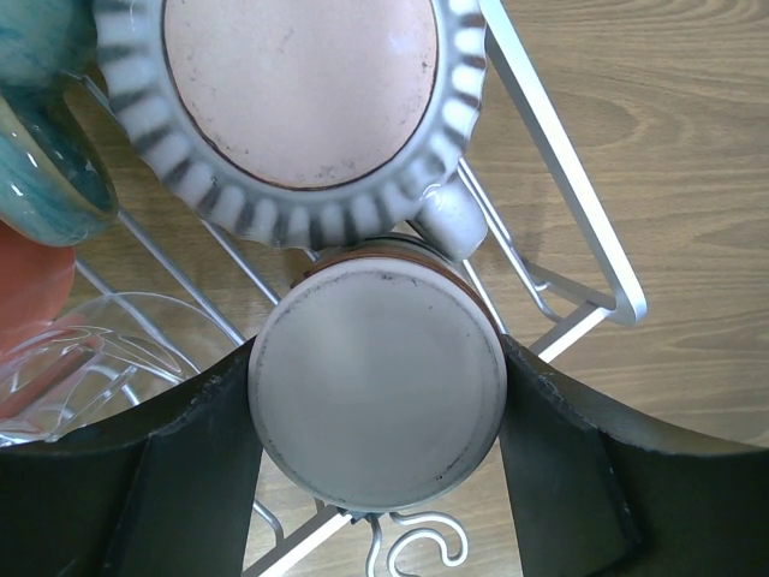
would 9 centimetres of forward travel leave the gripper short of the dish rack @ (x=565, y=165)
No
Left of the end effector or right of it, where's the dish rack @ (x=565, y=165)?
right
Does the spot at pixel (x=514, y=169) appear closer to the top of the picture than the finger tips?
Yes
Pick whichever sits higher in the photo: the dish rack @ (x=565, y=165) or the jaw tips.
The dish rack @ (x=565, y=165)
